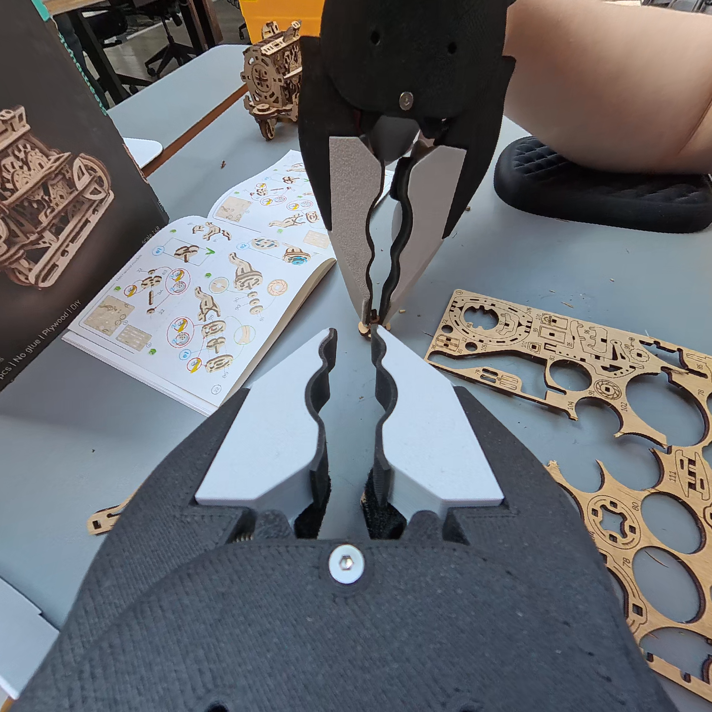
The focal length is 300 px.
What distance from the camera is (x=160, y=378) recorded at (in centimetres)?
19.1

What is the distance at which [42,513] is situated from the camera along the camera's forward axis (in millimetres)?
152

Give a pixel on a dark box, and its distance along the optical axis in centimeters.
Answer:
(50, 193), 18.8 centimeters

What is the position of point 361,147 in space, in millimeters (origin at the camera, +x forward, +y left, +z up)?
(137, -2, 96)

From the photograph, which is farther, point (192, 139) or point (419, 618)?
point (192, 139)

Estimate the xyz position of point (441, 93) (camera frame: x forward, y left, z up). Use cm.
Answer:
(12.5, -3.6, 11.0)

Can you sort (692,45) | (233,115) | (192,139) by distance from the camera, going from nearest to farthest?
(692,45)
(192,139)
(233,115)

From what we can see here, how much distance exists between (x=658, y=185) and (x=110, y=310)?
18.13 inches

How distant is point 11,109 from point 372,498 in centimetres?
28.5

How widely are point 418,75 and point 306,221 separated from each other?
16.5 centimetres

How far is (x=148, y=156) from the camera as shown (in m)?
0.35

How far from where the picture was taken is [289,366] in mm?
105

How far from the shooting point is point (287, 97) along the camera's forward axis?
0.35 m

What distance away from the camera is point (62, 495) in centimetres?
15.7

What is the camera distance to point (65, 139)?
0.621 feet

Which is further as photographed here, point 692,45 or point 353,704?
point 692,45

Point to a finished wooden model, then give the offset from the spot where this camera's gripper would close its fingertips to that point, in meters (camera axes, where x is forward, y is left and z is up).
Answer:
(273,77), offset (0.176, 0.090, 0.293)

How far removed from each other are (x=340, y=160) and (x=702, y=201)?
0.31 metres

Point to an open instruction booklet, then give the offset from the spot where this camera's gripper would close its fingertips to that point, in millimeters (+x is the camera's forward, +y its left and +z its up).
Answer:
(193, 300), offset (62, 117, 26)

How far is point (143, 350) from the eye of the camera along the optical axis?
0.20 meters
